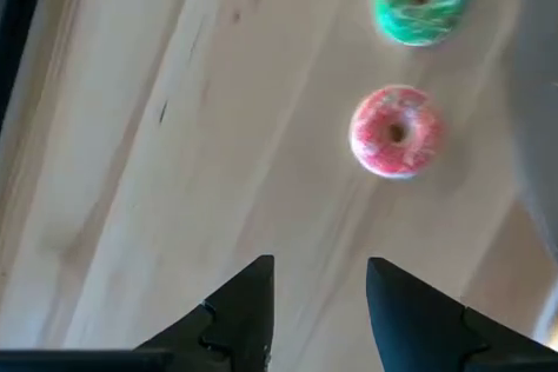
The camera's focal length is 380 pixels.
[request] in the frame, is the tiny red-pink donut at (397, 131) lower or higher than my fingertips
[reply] higher
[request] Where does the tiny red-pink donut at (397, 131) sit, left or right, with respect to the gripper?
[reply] right
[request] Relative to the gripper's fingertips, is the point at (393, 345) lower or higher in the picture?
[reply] lower
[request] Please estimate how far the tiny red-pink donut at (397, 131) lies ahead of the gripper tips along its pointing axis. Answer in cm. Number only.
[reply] 11
